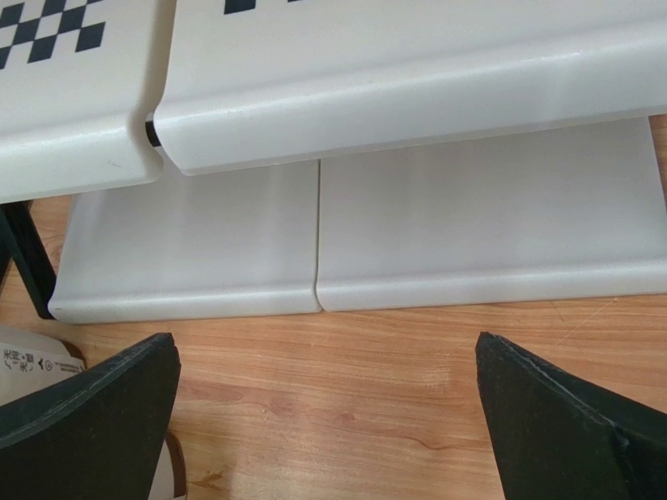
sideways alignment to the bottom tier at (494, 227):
11 centimeters to the right
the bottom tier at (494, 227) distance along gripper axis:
17 centimeters
